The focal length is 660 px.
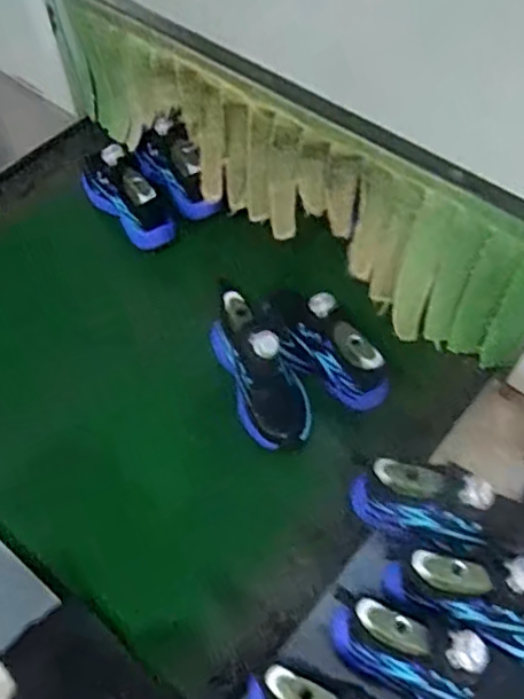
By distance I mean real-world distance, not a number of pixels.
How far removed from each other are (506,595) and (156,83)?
0.772 m

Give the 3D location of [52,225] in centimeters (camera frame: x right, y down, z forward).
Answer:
(-32.9, -19.5, 104.7)

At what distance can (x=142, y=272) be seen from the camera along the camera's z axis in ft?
3.320

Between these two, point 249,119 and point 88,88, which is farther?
point 88,88

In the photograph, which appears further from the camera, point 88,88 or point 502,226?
point 88,88

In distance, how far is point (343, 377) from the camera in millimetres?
814

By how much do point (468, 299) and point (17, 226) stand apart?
68.9 cm

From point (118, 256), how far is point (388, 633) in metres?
0.689

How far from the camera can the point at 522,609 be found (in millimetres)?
607

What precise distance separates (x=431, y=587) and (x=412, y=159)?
0.429 metres

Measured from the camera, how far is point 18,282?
1.004 metres

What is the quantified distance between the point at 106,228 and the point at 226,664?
665 millimetres

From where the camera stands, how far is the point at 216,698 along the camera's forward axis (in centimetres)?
64.1

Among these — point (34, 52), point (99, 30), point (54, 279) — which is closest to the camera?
point (99, 30)

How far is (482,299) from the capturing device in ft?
2.567

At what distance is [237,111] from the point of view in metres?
0.845

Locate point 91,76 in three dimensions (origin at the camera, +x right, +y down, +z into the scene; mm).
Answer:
(-260, -416, 1026)

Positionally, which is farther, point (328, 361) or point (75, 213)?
point (75, 213)

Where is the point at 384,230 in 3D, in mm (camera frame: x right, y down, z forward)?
(150, -145, 820)

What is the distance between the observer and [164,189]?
102.1 centimetres

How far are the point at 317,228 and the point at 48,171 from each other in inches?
17.83

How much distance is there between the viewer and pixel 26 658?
2.106 feet

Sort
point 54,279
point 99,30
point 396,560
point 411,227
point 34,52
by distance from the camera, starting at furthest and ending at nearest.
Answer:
point 34,52, point 54,279, point 99,30, point 411,227, point 396,560
